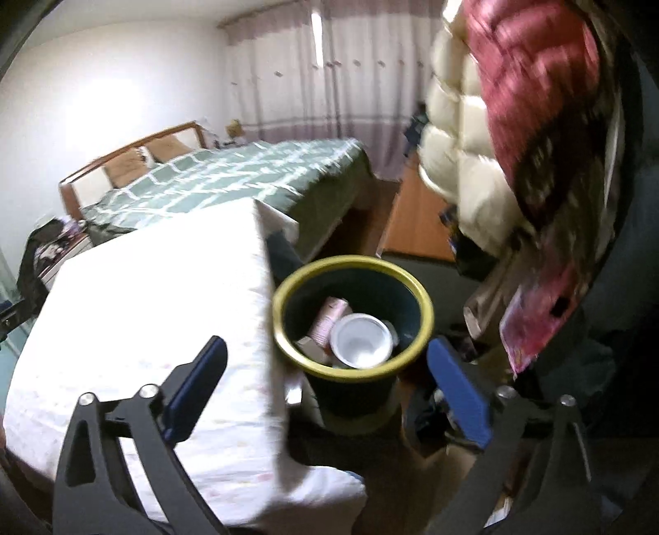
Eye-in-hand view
Q: Tell me how far into the scene the surface at x=168, y=122 sits, measured from the camera.
A: Approximately 2173 mm
Q: Which would the camera see as farther away: the surface at x=443, y=263 or the surface at x=229, y=68?
A: The surface at x=229, y=68
Q: In this picture, how far from the camera is the surface at x=448, y=79?
A: Approximately 276 mm
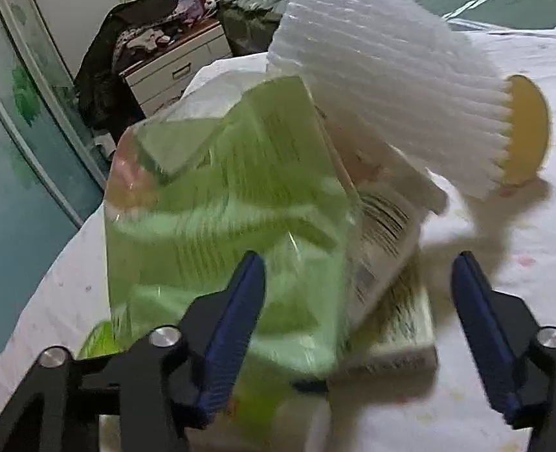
Q: Tell me how far into the scene the surface at x=155, y=236 sits, measured from the camera.
A: Approximately 185 mm
Q: Which would the camera see as farther away: the surface at x=301, y=350 or the surface at x=309, y=407?
A: The surface at x=309, y=407
Q: In this picture, how far from the camera is the surface at x=142, y=171?
A: Approximately 199 mm
